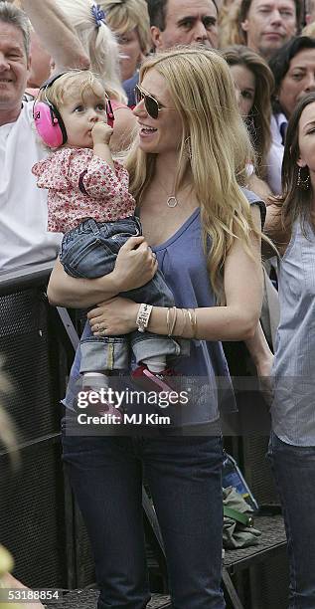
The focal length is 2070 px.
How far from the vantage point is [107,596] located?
20.1 ft

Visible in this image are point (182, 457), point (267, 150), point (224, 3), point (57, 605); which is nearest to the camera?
point (182, 457)

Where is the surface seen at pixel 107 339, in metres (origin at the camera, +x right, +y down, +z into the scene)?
(-0.14, 0.10, 6.04)

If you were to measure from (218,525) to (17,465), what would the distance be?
1171 mm

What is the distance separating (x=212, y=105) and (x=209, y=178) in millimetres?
226

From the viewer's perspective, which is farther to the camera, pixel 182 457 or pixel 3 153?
pixel 3 153

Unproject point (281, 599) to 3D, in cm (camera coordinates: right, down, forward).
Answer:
(54, 128, 902)

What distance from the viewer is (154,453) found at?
602 cm

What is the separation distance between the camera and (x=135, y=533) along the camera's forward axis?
242 inches

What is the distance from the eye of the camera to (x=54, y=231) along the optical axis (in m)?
6.20

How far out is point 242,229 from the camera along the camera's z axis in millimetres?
6138

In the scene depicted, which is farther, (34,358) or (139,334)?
(34,358)

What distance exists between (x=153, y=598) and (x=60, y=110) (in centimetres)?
193

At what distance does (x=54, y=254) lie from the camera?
7.89 metres

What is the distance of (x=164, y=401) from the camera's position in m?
6.13

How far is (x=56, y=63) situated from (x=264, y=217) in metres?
2.18

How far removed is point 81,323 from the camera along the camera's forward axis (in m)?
7.59

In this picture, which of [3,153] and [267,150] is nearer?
[3,153]

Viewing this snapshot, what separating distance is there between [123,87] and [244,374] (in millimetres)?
2974

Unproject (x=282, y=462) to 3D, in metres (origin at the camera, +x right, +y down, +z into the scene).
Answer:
(0.40, 0.50, 6.56)

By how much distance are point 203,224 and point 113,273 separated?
35 centimetres

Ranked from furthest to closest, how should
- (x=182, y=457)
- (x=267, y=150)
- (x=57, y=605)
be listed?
(x=267, y=150), (x=57, y=605), (x=182, y=457)

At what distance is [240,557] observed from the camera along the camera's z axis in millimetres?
7838
